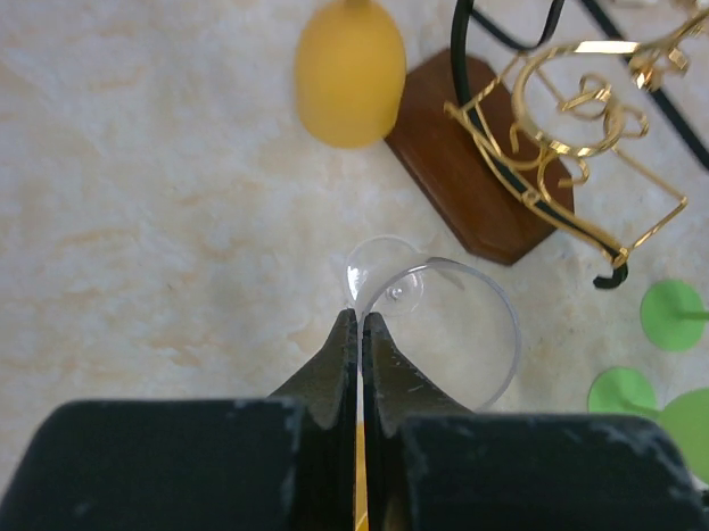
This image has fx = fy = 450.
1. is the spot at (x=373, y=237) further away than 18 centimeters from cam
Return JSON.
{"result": true}
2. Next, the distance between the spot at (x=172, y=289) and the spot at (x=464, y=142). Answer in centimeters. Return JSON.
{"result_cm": 30.9}
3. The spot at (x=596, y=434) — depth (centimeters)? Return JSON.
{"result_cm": 3.2}
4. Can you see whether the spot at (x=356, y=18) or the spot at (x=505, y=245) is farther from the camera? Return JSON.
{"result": "spot at (x=505, y=245)"}
